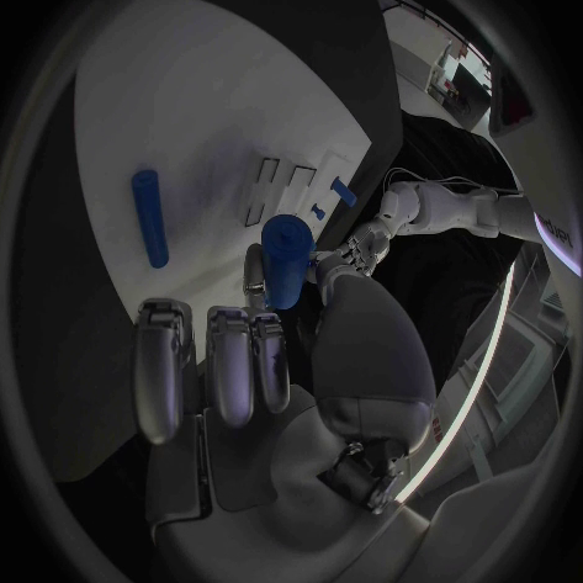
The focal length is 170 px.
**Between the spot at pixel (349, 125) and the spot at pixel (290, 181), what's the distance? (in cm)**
About 12.7 cm.

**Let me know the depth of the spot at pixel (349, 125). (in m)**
About 0.171 m.

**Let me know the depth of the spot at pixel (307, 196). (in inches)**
About 8.3 in.

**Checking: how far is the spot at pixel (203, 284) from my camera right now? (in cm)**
About 15.4 cm.

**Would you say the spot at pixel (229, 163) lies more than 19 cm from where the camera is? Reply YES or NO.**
NO.

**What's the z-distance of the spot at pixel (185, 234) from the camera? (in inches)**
About 4.3 in.

